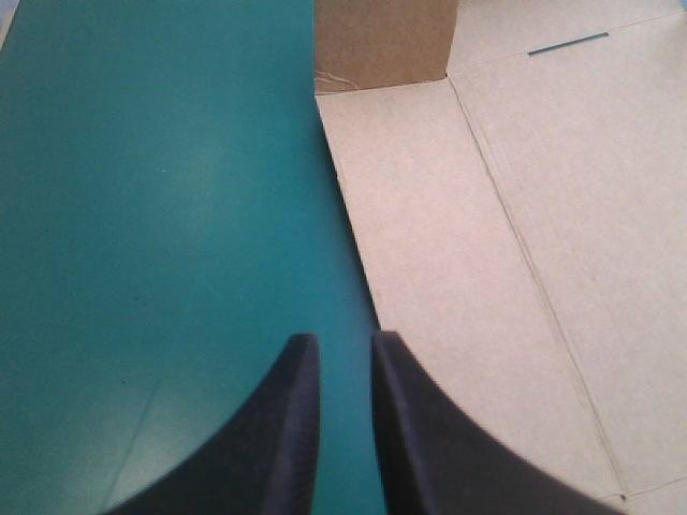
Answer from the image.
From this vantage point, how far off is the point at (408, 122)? I'd estimate 12.9 in.
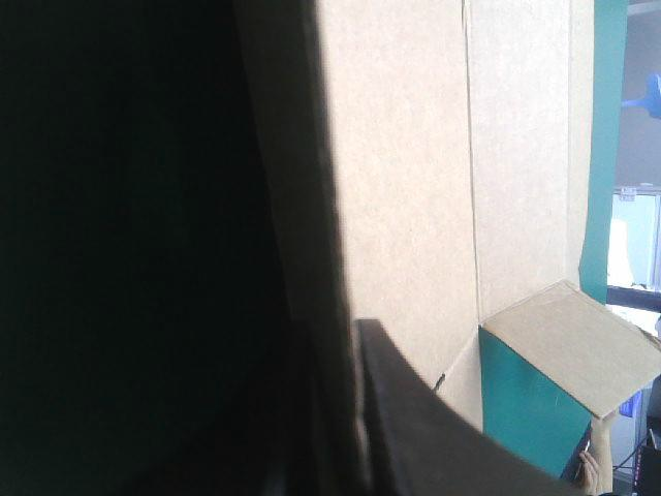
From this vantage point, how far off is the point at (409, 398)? I'd estimate 3.2 in.
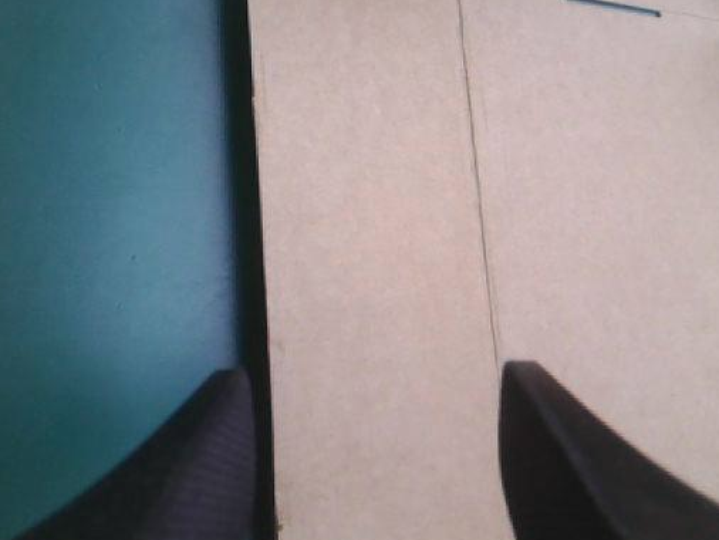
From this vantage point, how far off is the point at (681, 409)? I'd estimate 11.8 in.
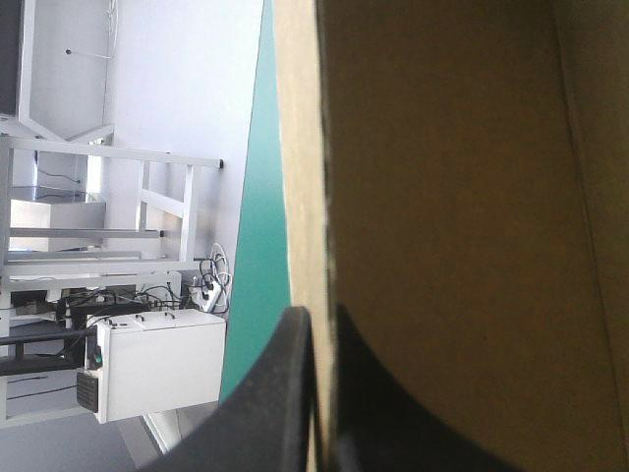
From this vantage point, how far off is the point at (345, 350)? I'd estimate 3.6 in.
